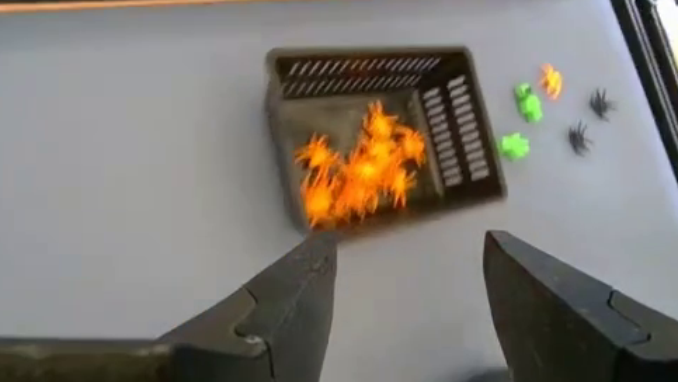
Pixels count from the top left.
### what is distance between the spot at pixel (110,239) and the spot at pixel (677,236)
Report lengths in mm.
566 mm

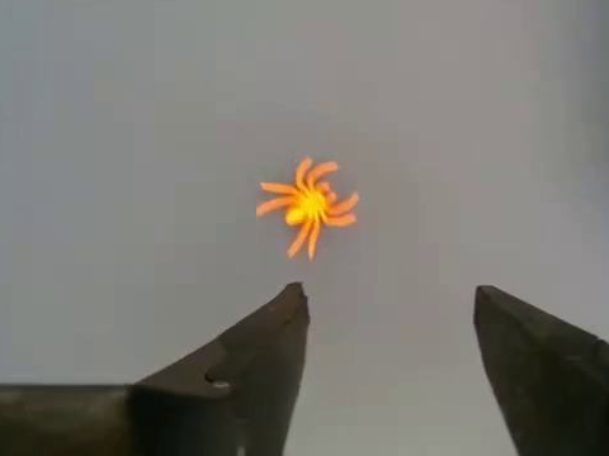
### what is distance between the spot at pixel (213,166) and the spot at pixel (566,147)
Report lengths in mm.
145 mm

